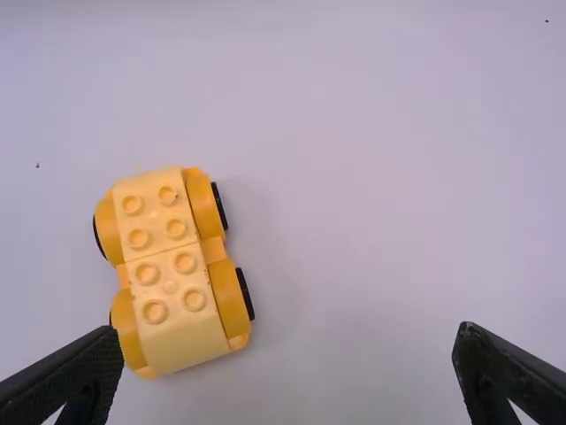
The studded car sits 7 centimetres from the gripper's fingertips.
